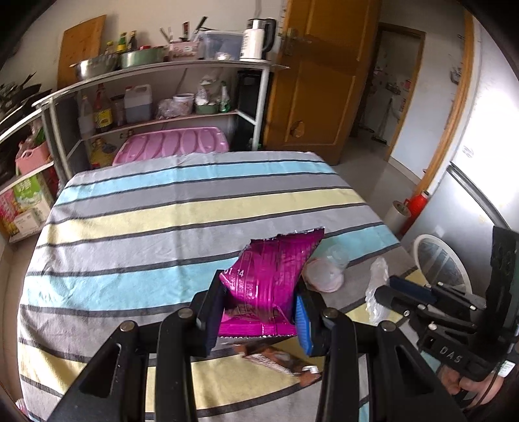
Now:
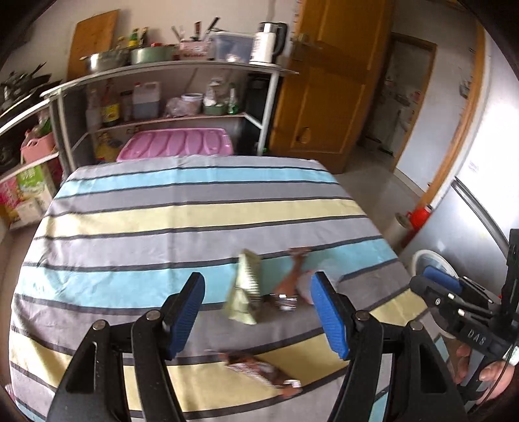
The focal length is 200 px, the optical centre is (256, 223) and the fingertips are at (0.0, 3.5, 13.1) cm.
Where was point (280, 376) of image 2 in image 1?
[297, 364]
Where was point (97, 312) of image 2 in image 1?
[108, 316]
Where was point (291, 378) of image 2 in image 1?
[308, 364]
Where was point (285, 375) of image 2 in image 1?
[302, 362]
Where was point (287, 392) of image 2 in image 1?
[305, 380]
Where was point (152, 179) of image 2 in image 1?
[152, 180]
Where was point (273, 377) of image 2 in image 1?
[290, 365]
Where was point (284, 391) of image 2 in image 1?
[302, 378]
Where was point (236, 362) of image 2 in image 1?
[253, 353]
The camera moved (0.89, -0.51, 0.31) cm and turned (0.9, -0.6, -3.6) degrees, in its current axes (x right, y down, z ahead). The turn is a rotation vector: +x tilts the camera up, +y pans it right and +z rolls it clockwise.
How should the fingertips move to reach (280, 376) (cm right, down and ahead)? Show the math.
Match in image 1: (297, 364)
Lens distortion: too large to triangulate
Estimated depth ≈ 12.5 cm
Right of the camera ≈ 1.9 cm
Down from the camera ≈ 12.3 cm
Offset = (right, down, depth) - fingertips = (1.9, 12.3, 12.5) - (0.0, 3.5, 13.1) = (1.9, 8.8, -0.6) cm
Between the fingers? no
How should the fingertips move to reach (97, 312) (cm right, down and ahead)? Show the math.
Match in image 1: (108, 316)
Lens distortion: too large to triangulate
Estimated depth ≈ 13.9 cm
Right of the camera ≈ -16.0 cm
Down from the camera ≈ 9.1 cm
Offset = (right, down, depth) - fingertips = (-16.0, 9.1, 13.9) - (0.0, 3.5, 13.1) = (-16.0, 5.6, 0.8) cm
Between the fingers? no
